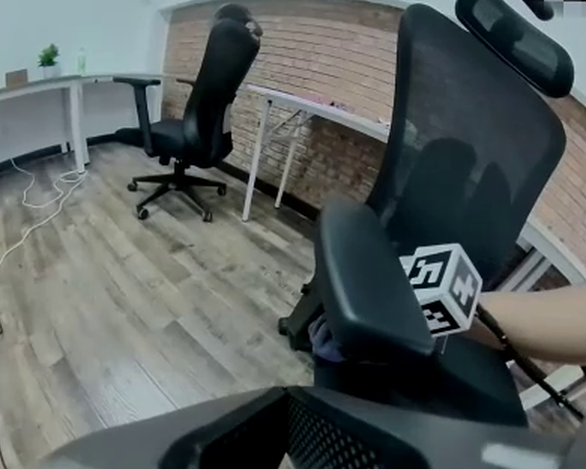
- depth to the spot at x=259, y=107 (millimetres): 1586
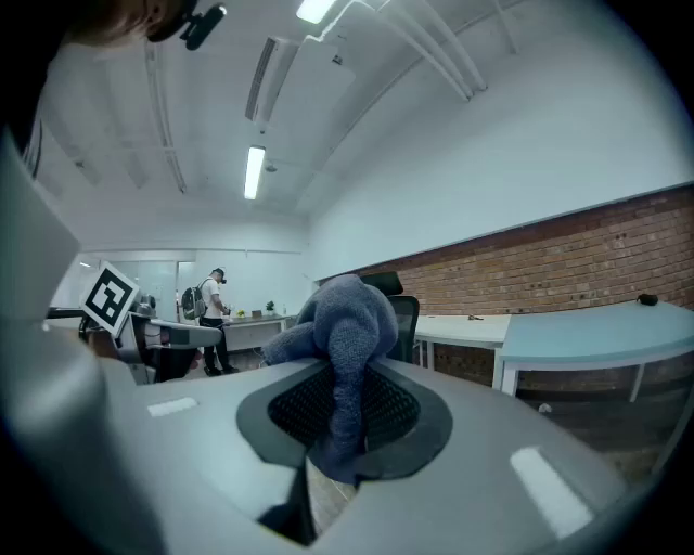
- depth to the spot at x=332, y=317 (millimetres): 97
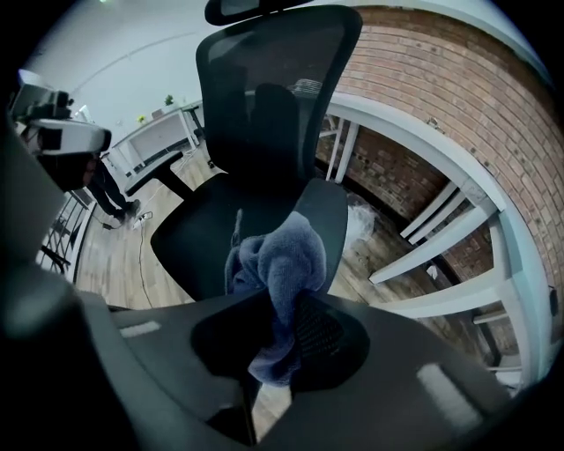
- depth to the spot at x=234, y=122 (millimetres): 349
